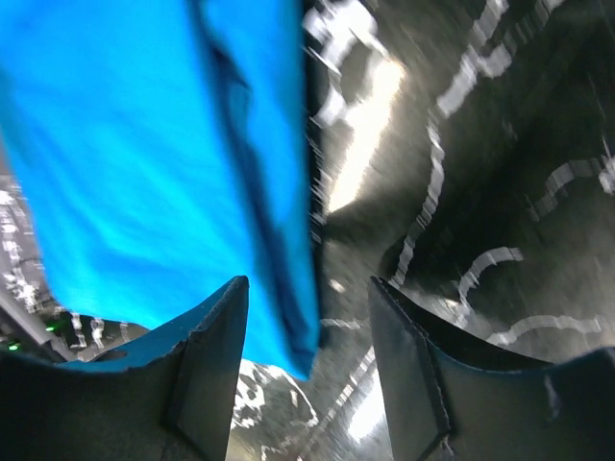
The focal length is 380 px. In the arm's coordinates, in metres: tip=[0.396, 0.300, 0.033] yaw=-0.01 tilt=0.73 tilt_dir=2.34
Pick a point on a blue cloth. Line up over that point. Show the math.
Blue cloth: at (152, 112)
Where the gripper would land: (333, 263)
Gap right in the image ≈ -0.074 m
Gap up in the image ≈ 0.063 m
Image right, in the arm's axes = (cos(yaw), sin(yaw)) = (cos(-0.01), sin(-0.01)) = (1.000, -0.010)
Image up, in the arm's axes = (-sin(yaw), cos(yaw)) = (0.010, 1.000)
Move = gap right × image right + gap up × image up = -0.074 × (1.000, -0.010) + 0.063 × (0.010, 1.000) = (-0.073, 0.064) m
New position = tip + move = (0.396, 0.300) + (-0.073, 0.064) = (0.323, 0.364) m
Distance to move = √((-0.073)² + 0.064²) = 0.097 m
Lined up before moving (within 0.02 m)? 0.097 ≥ 0.02, so no
